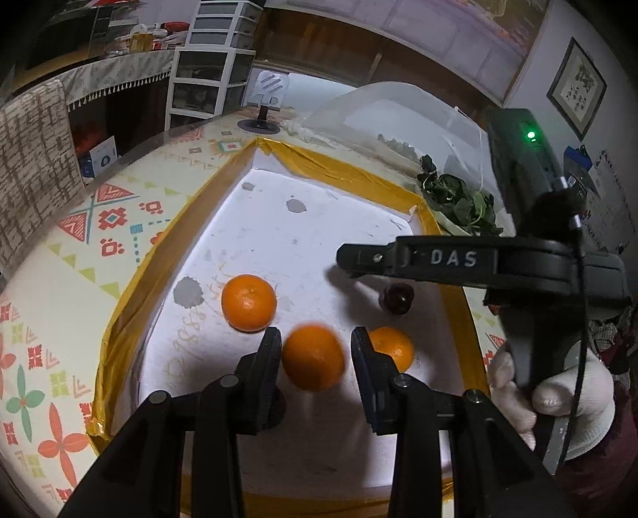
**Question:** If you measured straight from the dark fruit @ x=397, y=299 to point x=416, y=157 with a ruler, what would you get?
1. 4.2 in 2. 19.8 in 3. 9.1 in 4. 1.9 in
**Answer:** 2. 19.8 in

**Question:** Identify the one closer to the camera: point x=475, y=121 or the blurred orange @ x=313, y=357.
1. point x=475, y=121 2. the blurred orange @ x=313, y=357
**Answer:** 2. the blurred orange @ x=313, y=357

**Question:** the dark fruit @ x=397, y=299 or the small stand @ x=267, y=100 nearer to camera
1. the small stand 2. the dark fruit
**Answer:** 2. the dark fruit

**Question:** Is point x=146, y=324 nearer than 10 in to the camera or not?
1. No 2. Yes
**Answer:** 2. Yes

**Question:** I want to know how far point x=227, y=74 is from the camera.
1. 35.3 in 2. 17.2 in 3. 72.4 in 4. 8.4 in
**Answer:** 1. 35.3 in

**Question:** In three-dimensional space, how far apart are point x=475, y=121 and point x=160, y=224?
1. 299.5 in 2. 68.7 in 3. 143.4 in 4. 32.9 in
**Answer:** 2. 68.7 in

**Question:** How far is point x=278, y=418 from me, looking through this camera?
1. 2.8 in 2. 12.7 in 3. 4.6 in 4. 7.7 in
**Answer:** 3. 4.6 in

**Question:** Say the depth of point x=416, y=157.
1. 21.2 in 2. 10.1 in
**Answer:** 1. 21.2 in

